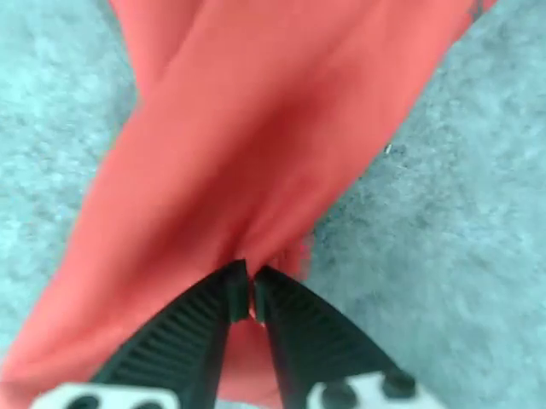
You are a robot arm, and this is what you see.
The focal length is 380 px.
Along the viewing direction, how far away is point (475,63)? [centimeters] Roughly is fine.

13 cm

In this image, is point (412,142) over 30 cm away from the camera? (yes/no)

no

How far away does point (347,296) sit from the point where this was shot? [centimeters] Roughly is fine.

15 cm

Given point (457,14) and point (74,118), return the one closer to the camera.

point (457,14)

